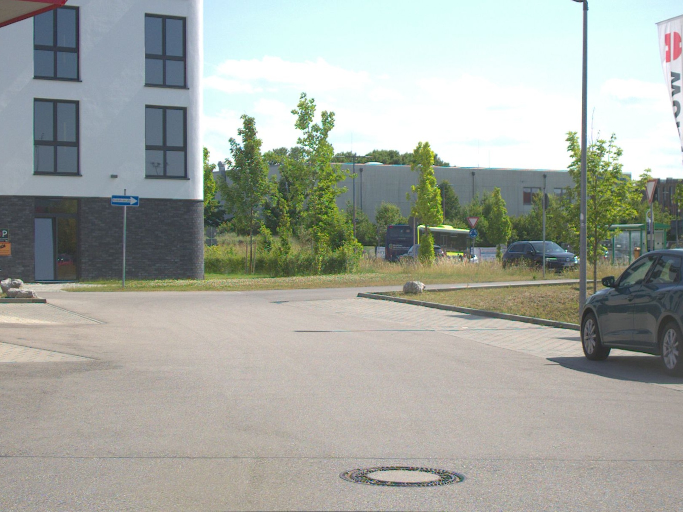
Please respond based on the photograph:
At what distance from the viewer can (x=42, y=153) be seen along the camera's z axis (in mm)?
48387

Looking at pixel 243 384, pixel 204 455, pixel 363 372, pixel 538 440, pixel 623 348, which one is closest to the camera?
pixel 204 455

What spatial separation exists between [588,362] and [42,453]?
9945 millimetres

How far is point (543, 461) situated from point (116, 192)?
41.4 meters

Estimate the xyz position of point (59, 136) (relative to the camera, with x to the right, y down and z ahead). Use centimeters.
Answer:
(-948, -401, 4916)

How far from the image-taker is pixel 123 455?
9953 millimetres

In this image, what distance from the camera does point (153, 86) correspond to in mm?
50739

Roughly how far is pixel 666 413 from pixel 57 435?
518 cm

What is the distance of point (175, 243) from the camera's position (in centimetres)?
5119

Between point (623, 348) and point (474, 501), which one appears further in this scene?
point (623, 348)

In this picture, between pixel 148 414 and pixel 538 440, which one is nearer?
pixel 538 440

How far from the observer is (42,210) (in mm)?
48455

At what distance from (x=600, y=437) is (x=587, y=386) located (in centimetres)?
386

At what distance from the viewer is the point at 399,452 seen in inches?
397

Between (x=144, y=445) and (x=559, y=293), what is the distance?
1152 inches

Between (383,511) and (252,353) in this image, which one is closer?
(383,511)

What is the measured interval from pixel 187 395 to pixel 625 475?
16.8 feet

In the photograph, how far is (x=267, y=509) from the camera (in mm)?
8001

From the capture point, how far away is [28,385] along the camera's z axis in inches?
541

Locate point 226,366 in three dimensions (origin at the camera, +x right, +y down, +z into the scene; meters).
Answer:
(-1.26, 1.21, 16.11)

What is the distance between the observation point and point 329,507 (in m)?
8.12

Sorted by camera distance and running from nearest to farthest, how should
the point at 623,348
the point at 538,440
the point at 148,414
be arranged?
1. the point at 538,440
2. the point at 148,414
3. the point at 623,348

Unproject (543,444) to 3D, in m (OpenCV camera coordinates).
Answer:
(1.46, 1.36, 10.61)
